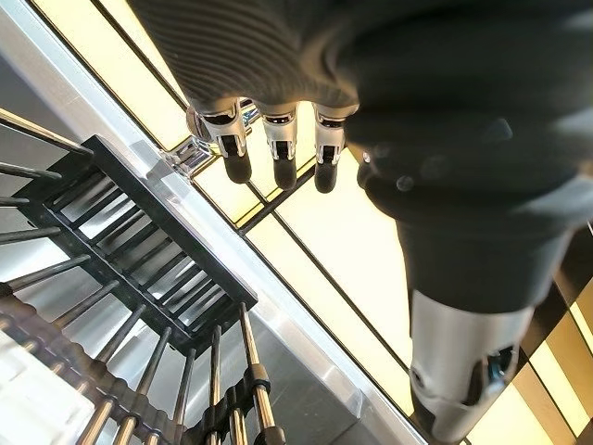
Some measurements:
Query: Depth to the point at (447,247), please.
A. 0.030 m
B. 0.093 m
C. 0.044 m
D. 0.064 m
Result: D. 0.064 m
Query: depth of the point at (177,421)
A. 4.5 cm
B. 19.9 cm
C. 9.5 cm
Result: B. 19.9 cm
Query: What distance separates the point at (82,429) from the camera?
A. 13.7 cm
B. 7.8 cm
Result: A. 13.7 cm
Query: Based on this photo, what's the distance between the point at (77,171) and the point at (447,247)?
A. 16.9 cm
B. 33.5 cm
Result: B. 33.5 cm
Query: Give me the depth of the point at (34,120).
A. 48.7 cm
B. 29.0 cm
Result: B. 29.0 cm
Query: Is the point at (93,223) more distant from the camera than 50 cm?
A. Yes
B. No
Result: B. No
